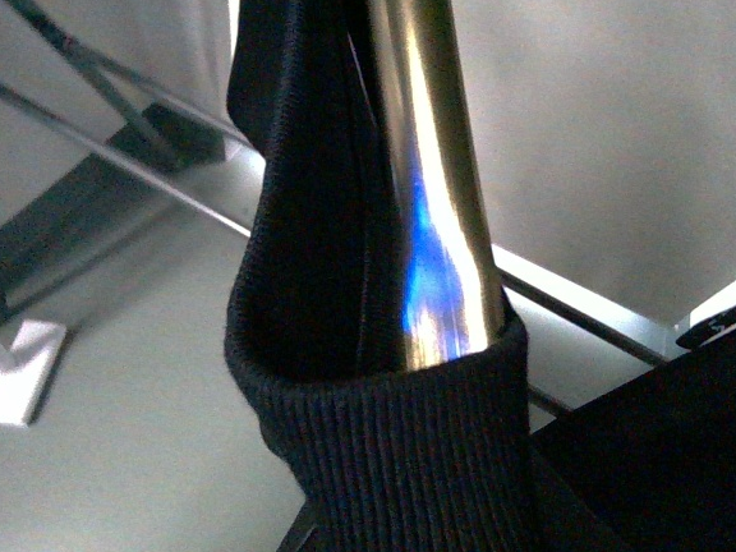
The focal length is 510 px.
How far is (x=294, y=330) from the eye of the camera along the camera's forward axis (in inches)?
2.95

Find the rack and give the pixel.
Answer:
(19, 376)

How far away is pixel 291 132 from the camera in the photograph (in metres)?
0.082

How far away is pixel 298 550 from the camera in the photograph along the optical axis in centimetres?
6.1

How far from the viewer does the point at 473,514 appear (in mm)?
61

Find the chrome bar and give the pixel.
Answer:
(436, 157)

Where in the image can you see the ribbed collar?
[401, 451]

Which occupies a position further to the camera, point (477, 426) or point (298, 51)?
point (298, 51)

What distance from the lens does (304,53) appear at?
0.087m

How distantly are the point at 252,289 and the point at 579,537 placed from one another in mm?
52

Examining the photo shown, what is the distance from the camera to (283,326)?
7.3cm

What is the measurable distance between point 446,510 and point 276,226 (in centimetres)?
4.5

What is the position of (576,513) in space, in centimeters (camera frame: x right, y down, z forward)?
(2.7, 3.1, 6.4)

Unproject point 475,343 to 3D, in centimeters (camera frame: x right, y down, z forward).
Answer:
(1.6, 1.0, 7.6)

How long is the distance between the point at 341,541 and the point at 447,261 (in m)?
0.042

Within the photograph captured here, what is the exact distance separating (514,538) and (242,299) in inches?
1.82

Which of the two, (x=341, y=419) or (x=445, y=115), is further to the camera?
(x=445, y=115)

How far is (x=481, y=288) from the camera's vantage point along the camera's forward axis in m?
0.077

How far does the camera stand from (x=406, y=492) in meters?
0.060
